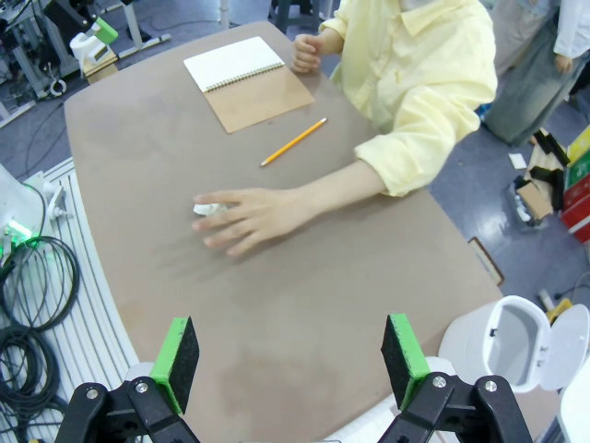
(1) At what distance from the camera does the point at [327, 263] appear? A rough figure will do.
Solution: 543 millimeters
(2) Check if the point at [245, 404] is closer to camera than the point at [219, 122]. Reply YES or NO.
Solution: YES
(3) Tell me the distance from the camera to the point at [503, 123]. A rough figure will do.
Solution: 1829 millimeters
